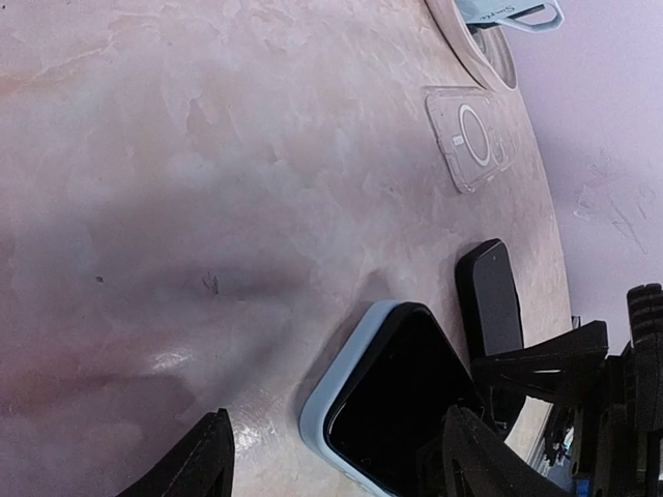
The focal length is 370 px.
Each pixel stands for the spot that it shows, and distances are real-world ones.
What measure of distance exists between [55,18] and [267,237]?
11.0 centimetres

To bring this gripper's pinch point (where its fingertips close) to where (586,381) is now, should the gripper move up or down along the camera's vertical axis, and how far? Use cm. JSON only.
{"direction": "down", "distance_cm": 2.2}

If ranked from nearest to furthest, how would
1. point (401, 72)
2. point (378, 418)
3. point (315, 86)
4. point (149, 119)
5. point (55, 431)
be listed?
point (55, 431)
point (149, 119)
point (378, 418)
point (315, 86)
point (401, 72)

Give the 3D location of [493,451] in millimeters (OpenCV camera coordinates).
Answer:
(36, 45, 67)

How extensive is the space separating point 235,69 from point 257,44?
2.1 cm

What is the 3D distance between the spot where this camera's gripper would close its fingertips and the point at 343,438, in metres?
0.03

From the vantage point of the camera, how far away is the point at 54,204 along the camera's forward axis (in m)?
0.08

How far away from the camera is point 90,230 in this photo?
86 millimetres

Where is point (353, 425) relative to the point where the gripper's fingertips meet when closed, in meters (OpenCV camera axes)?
(0.007, 0.014, 0.031)

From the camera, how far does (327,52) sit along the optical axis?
0.17 meters

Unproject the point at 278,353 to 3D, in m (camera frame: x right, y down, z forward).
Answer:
(-0.019, 0.037, 0.125)

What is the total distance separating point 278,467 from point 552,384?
156 mm

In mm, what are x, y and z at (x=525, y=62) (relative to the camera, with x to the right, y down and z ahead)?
(340, -329, 524)

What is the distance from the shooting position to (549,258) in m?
0.43

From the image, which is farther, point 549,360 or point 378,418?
point 549,360

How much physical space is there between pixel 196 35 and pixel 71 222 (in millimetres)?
83

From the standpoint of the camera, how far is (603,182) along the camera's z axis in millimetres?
496

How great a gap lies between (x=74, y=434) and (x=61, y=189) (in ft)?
0.22

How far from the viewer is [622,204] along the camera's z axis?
1.578 feet

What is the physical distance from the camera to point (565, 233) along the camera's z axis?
568 millimetres

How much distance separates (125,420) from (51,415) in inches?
0.87

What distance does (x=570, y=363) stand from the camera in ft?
0.53

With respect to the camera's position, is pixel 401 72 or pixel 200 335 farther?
pixel 401 72

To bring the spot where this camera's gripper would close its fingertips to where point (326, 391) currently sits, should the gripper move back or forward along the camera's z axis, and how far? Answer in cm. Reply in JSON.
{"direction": "forward", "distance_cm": 3.3}

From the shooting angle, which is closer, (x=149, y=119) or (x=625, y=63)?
(x=149, y=119)

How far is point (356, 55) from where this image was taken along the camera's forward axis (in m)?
0.18

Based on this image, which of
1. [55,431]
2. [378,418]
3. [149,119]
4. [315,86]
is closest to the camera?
[55,431]
